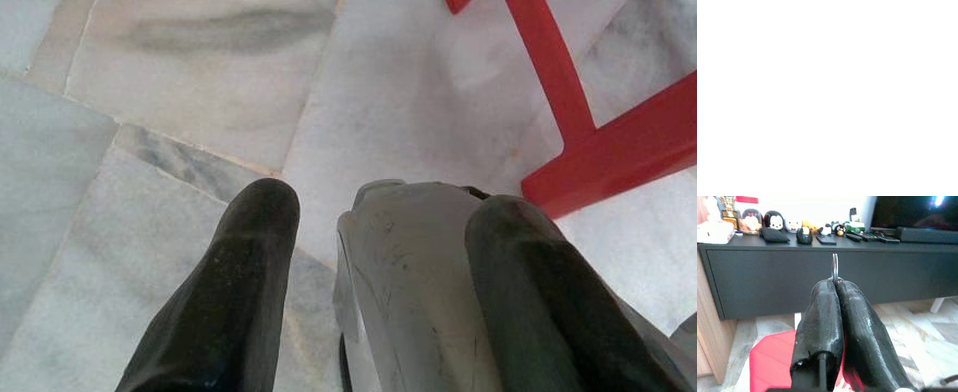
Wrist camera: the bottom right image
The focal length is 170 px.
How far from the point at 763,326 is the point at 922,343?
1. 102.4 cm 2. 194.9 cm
1

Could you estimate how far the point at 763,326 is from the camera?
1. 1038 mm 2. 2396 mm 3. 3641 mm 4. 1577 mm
1

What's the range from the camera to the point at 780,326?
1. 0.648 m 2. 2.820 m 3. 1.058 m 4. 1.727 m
3

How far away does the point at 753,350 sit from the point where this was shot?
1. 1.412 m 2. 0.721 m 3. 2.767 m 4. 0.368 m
4

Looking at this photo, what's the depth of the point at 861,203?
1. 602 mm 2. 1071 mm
2

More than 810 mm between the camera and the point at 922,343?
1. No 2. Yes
2

